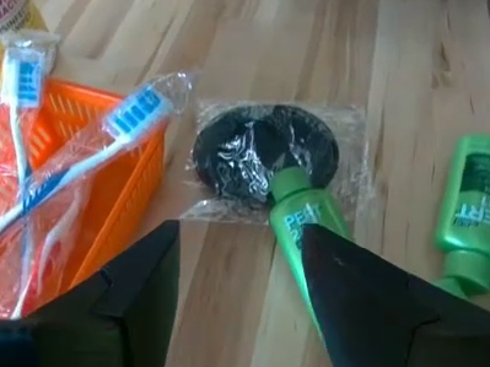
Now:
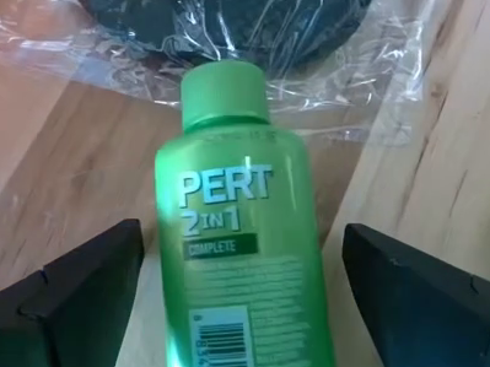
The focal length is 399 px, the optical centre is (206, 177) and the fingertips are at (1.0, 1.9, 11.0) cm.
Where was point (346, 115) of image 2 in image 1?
[343, 210]
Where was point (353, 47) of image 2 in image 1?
[337, 179]
